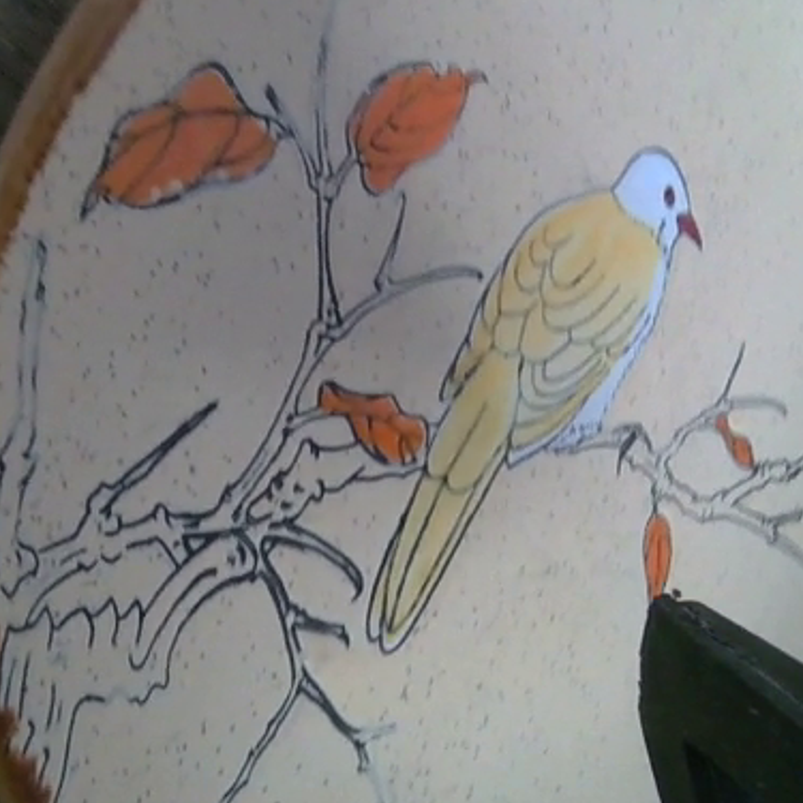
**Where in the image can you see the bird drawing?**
(x=564, y=305)

